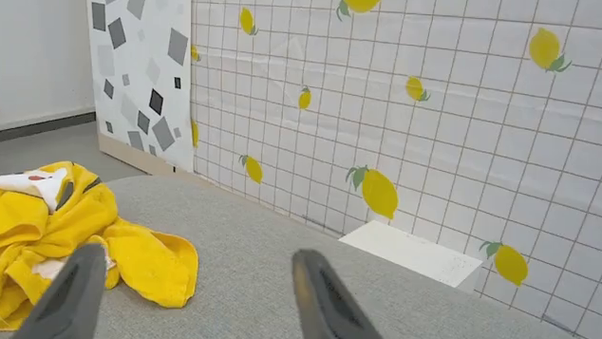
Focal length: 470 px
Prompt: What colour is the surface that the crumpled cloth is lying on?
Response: Grey

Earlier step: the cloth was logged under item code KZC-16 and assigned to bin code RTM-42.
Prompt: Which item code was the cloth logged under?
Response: KZC-16

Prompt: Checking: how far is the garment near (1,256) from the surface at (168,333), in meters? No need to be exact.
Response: 0.13

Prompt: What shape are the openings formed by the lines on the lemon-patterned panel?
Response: Roughly square

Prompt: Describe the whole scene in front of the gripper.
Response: A crumpled yellow cloth with some white and dark parts lies on the left of a grey surface. Behind it stands a white gridded panel decorated with lemons, with a white block-like object near its base. Further back on the left is another white panel with grey and black shapes, and the tips of two gripper fingers show at the bottom.

